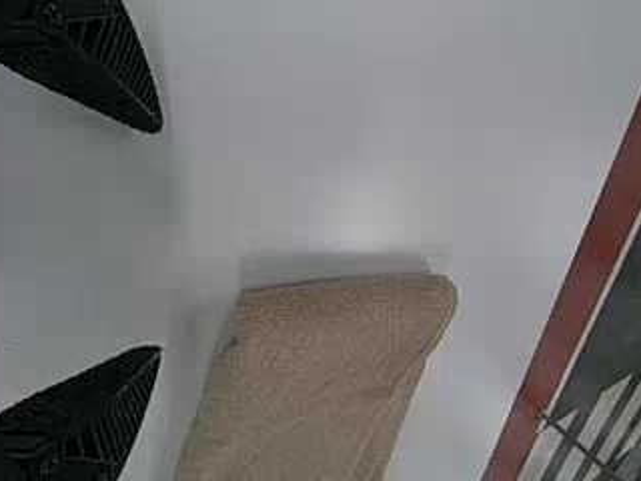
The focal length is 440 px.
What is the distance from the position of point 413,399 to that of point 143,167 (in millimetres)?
337

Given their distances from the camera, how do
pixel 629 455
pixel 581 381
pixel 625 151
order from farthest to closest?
1. pixel 629 455
2. pixel 581 381
3. pixel 625 151

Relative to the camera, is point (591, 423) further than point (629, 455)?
No

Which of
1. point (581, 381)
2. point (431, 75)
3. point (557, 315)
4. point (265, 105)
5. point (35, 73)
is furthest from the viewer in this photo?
point (581, 381)

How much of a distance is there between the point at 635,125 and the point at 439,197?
2308mm

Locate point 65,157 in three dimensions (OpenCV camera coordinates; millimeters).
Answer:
(-106, -34, 181)

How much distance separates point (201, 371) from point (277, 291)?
0.234 ft

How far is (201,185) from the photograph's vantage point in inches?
8.47

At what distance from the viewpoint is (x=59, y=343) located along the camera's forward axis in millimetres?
216

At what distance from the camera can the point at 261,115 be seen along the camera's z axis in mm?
214

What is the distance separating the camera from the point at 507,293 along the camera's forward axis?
413mm

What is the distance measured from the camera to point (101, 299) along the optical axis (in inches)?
8.53

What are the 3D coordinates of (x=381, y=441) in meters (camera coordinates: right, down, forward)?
(0.057, 0.187, 0.400)

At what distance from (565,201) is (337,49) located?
0.283 metres

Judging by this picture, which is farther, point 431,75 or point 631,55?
point 631,55

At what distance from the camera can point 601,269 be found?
2577 mm

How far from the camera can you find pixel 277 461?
0.329 m

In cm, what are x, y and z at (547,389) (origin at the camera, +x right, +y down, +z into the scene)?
(162.1, 106.4, 303.1)

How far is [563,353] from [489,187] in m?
3.072

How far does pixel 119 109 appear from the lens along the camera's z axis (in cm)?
16.4

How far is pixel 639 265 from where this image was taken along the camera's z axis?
282.6cm

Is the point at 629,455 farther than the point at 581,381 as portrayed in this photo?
Yes

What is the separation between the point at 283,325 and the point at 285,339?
0.036 ft
